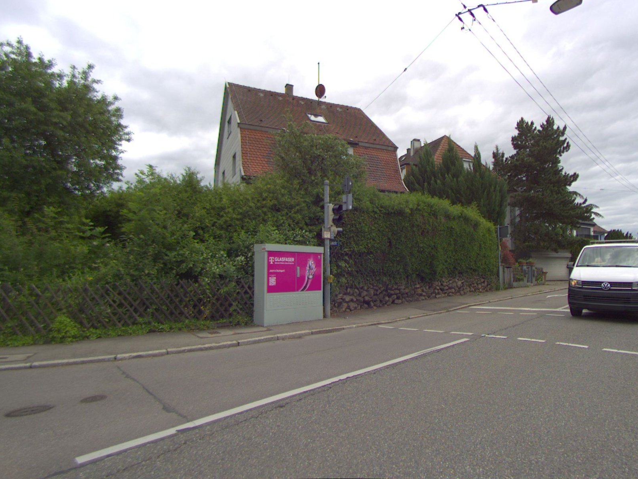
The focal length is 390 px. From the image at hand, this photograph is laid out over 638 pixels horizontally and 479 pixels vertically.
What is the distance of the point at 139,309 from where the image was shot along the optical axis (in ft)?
28.3

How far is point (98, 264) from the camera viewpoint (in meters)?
8.94

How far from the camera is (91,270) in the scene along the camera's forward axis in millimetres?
9267

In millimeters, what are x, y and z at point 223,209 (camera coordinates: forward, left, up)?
(11296, 2681, 814)

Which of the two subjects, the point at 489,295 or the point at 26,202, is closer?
the point at 26,202

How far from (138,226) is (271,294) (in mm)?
3647

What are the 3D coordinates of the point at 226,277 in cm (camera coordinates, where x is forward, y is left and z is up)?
(1029, 236, -94)

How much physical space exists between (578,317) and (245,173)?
46.5 ft

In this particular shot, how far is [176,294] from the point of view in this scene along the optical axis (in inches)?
357

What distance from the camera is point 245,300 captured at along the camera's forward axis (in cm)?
987

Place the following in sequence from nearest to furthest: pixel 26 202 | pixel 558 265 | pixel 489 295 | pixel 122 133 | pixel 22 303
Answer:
pixel 22 303 < pixel 26 202 < pixel 122 133 < pixel 489 295 < pixel 558 265

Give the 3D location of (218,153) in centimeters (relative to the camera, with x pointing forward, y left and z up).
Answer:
(2905, 721, 600)

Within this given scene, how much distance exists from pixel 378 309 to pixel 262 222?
4.35 m

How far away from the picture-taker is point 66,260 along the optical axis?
9.50m

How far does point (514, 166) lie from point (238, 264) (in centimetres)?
2688

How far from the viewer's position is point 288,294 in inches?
394

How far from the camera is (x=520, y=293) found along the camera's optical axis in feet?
55.3

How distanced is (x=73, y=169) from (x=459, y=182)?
1880cm

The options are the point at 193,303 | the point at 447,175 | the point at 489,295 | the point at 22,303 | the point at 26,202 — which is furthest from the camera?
the point at 447,175

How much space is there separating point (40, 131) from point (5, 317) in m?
5.75

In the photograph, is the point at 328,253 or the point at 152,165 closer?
the point at 328,253

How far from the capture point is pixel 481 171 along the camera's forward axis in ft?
75.0

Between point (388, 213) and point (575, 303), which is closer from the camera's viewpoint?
point (575, 303)
